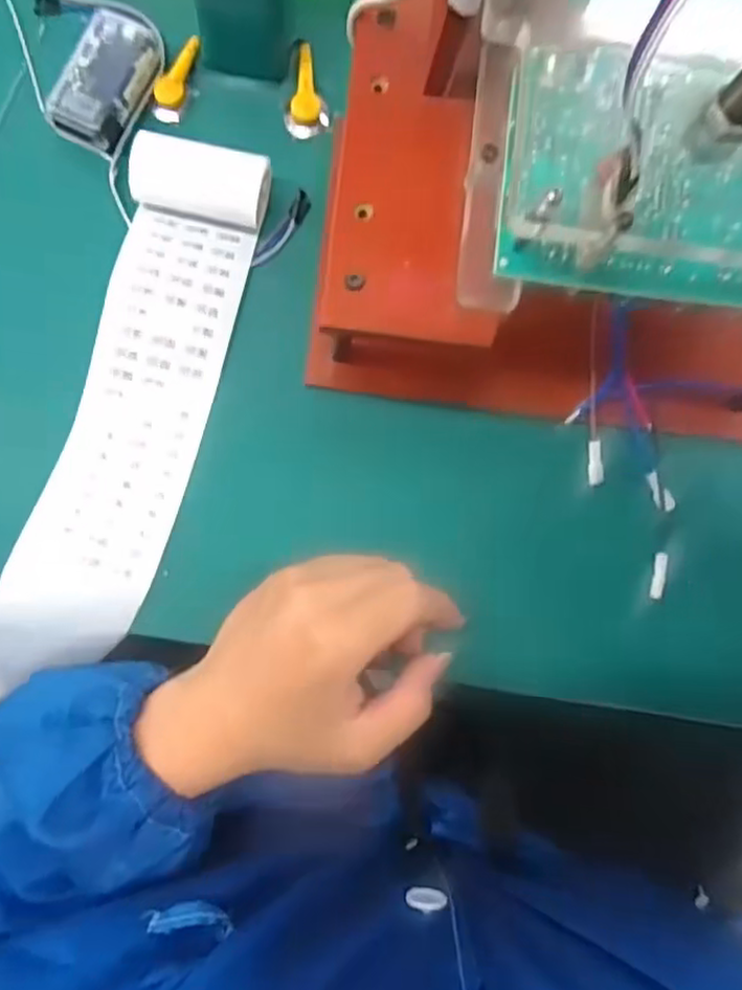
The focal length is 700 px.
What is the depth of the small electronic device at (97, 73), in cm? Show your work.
Endpoints: (140, 18), (74, 143)
Physical size ~ 7.5 cm
Apparent size = sqrt((140 - 74)**2 + (143 - 18)**2) = 141 px
Distance = focal length * physical size / apparent size = 700 * 7.5 / 141 = 37.2 cm
